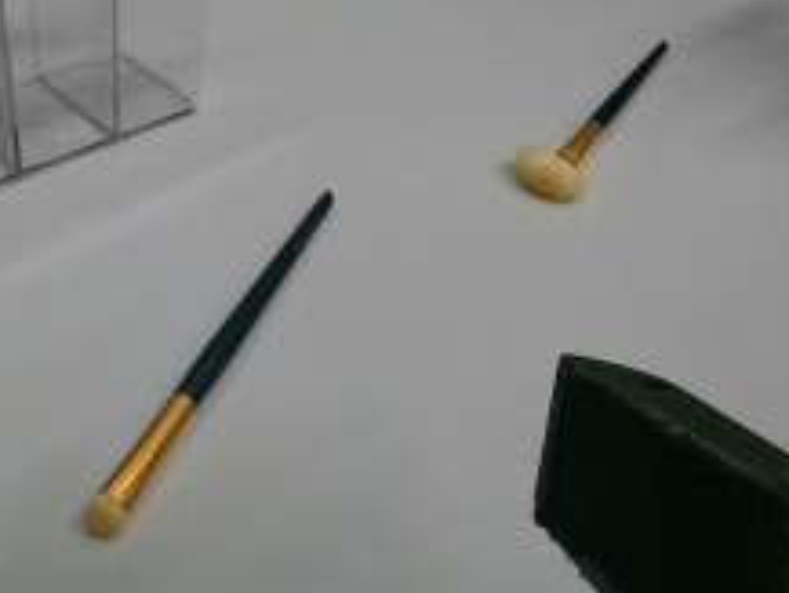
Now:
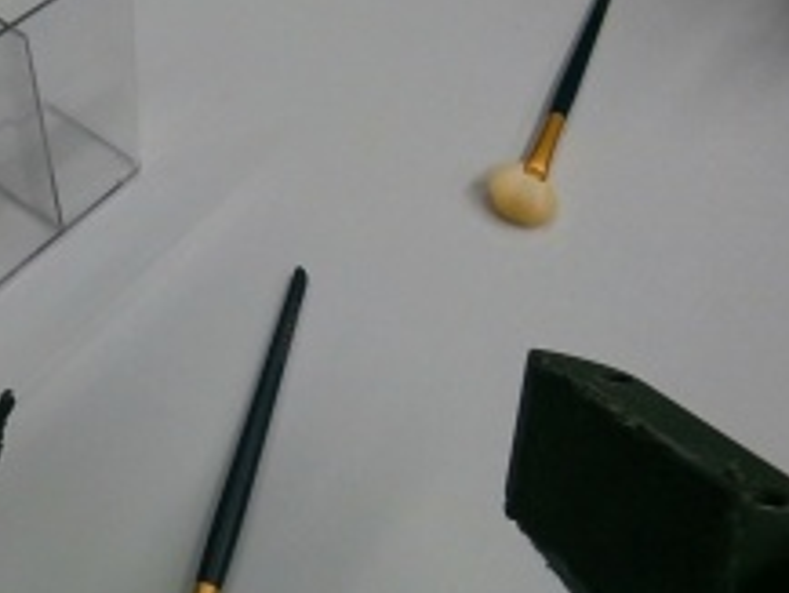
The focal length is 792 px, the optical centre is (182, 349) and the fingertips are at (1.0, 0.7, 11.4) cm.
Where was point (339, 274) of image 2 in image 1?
[364, 210]
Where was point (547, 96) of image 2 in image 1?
[588, 111]
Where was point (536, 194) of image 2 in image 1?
[565, 175]
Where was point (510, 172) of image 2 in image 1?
[542, 153]
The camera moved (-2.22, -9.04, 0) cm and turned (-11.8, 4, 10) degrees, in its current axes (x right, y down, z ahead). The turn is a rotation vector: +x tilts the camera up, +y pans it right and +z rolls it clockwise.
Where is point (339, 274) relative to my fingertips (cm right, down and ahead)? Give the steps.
In image 1: (364, 210)
Lens distortion: small
Without the rotation = (364, 210) rotated by (11.8, -4, -10) degrees = (274, 10)
Shift in y = 10 − 274 = -264 px
Pixels from centre = 10 − 349 = -339 px
Depth = (focal length × move down − pixels from centre × move ahead) / shift = (792 × (-9.04) − (-339) × 0) / (-264) = (-7159.68 − 0) / (-264) = -7159.68 / (-264) = 27.1 cm
Right of the camera = (x − centre x) × depth / focal length = (339 − 182) × 27.1 / 792 = 5.4 cm
Down from the camera = (y − centre y) × depth / focal length = (274 − 349) × 27.1 / 792 = -2.6 cm
Offset = (right, down, depth) − fingertips = (5.4, -2.6, 27.1) − (1.0, 0.7, 11.4) = (4.4, -3.3, 15.7) cm
Between the fingers? no
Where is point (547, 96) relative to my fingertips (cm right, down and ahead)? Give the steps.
In image 1: (588, 111)
Lens distortion: small
Without the rotation = (588, 111) rotated by (11.8, -4, -10) degrees = (491, -139)
Shift in y = -139 − 96 = -235 px
Pixels from centre = -139 − 349 = -488 px
Depth = (focal length × move down − pixels from centre × move ahead) / shift = (792 × (-9.04) − (-488) × 0) / (-235) = (-7159.68 − 0) / (-235) = -7159.68 / (-235) = 30.5 cm
Right of the camera ≈ 14.2 cm
Down from the camera ≈ -9.8 cm
Offset = (right, down, depth) − fingertips = (14.2, -9.8, 30.5) − (1.0, 0.7, 11.4) = (13.2, -10.5, 19.1) cm
Between the fingers? no
